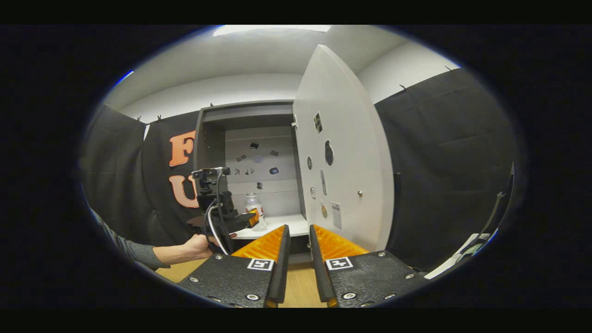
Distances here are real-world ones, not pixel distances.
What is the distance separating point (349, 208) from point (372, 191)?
60 millimetres

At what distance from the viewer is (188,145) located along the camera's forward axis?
877 millimetres

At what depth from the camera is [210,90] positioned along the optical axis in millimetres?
1471

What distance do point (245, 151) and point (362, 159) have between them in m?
0.73

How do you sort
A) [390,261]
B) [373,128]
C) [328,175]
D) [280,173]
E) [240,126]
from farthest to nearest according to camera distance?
[280,173] → [240,126] → [328,175] → [373,128] → [390,261]

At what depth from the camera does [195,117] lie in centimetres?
92.6

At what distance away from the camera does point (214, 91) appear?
1484 millimetres

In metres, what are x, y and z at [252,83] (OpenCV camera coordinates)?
(-0.593, -1.324, 1.610)

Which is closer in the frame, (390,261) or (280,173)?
(390,261)

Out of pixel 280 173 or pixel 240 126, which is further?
pixel 280 173

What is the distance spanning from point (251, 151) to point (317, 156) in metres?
0.58

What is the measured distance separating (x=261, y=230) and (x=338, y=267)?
58.7 centimetres

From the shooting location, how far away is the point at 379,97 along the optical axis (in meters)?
1.52

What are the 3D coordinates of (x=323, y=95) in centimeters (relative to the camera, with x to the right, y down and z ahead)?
(4.5, -14.1, 21.1)

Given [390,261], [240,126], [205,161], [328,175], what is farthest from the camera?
[240,126]

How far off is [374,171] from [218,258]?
153mm

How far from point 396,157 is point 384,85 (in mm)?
1330

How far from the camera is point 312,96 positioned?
0.865 feet

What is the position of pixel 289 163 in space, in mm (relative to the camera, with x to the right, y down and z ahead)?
(-41, -47, 831)

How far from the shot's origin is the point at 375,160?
12.5 centimetres

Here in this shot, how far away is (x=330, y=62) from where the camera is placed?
0.16m

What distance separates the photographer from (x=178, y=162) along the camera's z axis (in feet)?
2.79
